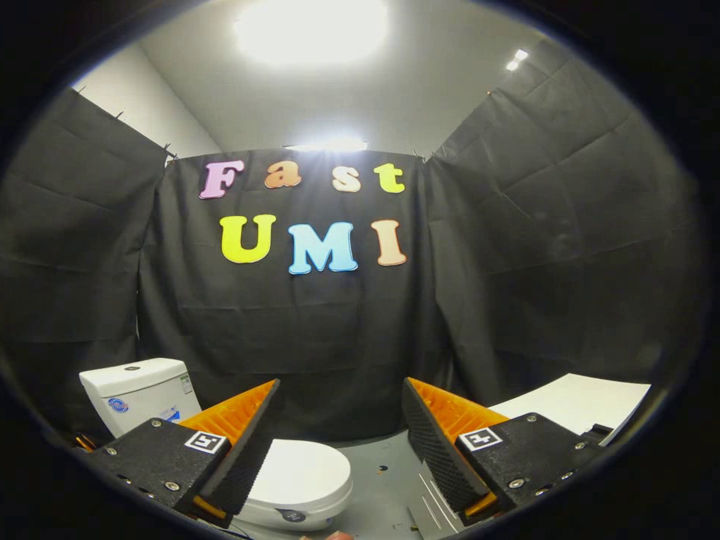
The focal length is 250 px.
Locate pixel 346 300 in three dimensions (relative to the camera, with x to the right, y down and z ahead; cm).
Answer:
(-6.8, 17.3, 121.5)

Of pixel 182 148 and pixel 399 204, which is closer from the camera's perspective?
pixel 399 204

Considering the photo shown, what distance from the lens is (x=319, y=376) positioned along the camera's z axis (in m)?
1.079

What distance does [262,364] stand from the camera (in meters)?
1.053

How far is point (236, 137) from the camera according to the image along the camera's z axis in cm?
270.0

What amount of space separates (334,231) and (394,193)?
0.508 m

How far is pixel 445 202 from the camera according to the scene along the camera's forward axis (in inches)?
53.08

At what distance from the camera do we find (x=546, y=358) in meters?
0.588

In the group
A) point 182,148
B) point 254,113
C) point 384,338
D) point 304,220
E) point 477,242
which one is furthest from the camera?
point 254,113

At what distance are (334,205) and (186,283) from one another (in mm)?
991

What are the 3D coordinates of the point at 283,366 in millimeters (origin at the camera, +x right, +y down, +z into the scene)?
(-366, 535, 1067)

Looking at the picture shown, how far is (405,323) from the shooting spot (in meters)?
1.221

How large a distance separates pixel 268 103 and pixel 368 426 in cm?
370.2

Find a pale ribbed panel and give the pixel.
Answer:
(430,514)

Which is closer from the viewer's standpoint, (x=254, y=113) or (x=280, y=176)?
(x=280, y=176)

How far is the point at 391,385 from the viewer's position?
44.19 inches

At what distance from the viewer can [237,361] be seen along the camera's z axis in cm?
103.4

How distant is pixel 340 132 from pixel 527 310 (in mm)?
3179
